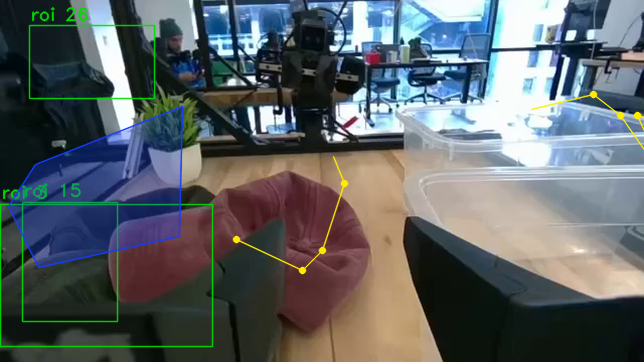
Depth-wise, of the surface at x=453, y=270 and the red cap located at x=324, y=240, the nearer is the surface at x=453, y=270.
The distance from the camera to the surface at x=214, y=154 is 75.3 centimeters.
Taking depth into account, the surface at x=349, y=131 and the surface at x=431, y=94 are 402.3 centimeters apart.
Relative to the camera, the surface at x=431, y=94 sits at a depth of 442.7 centimeters.
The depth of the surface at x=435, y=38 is 425.1 centimeters.
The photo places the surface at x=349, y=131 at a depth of 81.8 centimeters.
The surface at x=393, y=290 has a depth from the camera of 33.5 centimeters.
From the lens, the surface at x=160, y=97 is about 57.7 centimeters away.
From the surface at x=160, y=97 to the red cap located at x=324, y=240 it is 42.4 centimeters.
